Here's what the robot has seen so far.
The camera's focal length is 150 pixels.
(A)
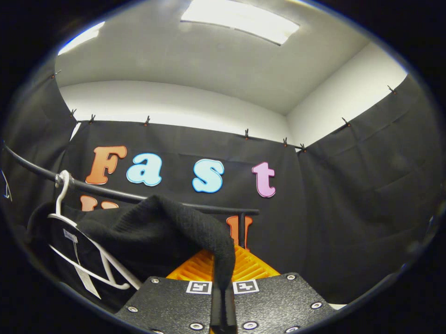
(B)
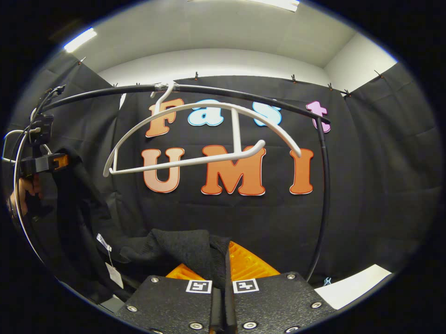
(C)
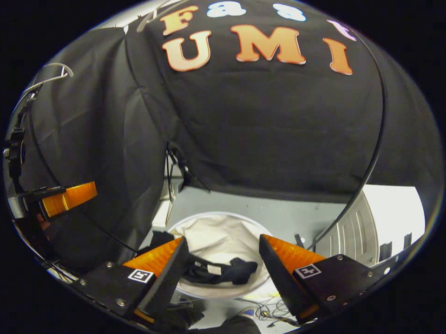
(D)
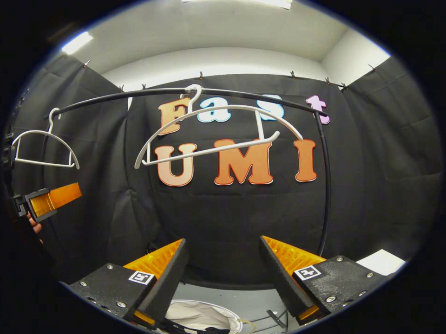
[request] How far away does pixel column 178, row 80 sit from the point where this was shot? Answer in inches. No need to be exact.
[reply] 45
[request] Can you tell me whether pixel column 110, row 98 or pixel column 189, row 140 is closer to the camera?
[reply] pixel column 110, row 98
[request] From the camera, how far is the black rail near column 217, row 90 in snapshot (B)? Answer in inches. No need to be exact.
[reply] 11
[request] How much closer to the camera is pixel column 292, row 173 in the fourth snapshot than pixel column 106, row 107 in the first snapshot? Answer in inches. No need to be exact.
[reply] 12
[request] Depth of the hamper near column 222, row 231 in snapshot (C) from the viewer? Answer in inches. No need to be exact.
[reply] 20
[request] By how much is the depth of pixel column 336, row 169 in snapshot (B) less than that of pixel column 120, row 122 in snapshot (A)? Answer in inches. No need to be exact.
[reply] 8
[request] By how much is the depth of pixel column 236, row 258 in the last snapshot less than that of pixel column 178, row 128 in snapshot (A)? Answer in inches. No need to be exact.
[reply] 12
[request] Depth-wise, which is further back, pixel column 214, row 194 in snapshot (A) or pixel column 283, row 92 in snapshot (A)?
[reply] pixel column 283, row 92 in snapshot (A)
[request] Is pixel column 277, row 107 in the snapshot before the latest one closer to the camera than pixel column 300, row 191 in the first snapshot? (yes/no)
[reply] Yes.
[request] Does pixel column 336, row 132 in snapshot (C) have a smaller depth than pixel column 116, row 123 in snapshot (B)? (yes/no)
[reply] Yes.
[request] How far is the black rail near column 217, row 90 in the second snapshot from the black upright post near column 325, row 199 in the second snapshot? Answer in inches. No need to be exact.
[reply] 16
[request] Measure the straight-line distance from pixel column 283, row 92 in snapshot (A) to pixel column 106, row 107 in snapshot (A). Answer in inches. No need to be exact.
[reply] 103
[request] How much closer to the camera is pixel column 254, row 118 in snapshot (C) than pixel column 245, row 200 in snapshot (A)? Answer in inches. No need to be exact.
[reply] 5
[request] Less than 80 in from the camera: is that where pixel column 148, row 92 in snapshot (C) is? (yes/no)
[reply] Yes.
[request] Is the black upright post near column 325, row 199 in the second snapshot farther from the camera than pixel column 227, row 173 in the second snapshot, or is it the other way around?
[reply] pixel column 227, row 173 in the second snapshot
